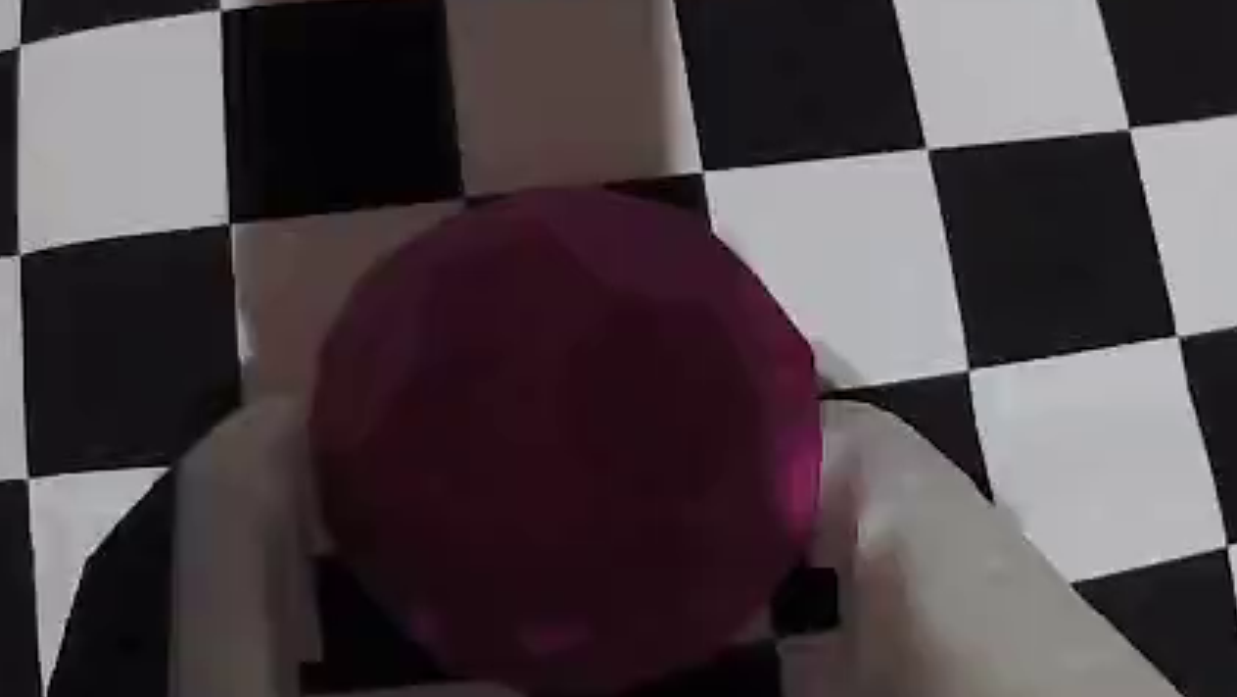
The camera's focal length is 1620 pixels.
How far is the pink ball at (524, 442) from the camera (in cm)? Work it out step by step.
Physical size ≈ 3.7 cm
Opposite edges: (312, 442), (818, 442)
Apparent size = 818 − 312 = 506 px
Distance = focal length × physical size ÷ apparent size = 1620 × 3.7 ÷ 506 = 11.8 cm
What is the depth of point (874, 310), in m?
0.137
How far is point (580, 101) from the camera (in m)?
0.141
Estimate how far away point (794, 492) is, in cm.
11.1
